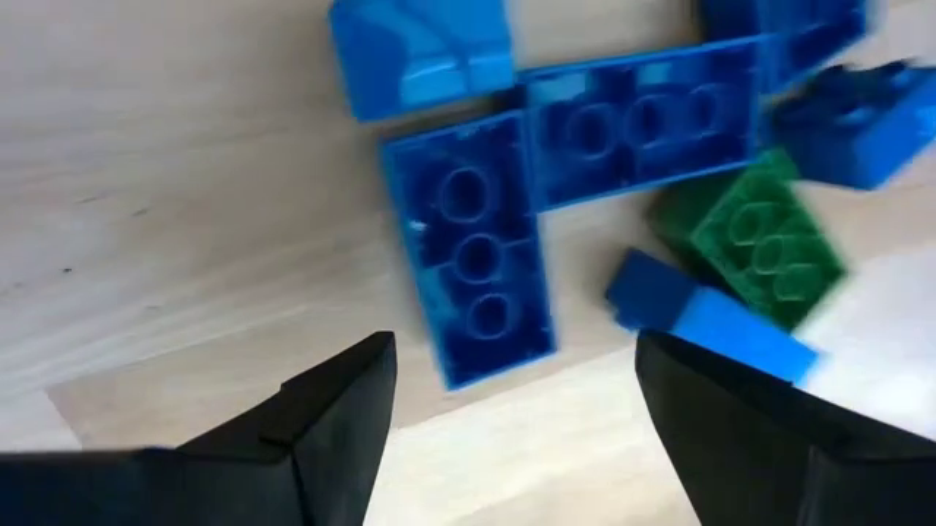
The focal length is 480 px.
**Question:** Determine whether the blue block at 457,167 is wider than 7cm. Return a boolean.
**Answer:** false

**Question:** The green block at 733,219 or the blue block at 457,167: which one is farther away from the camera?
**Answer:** the green block

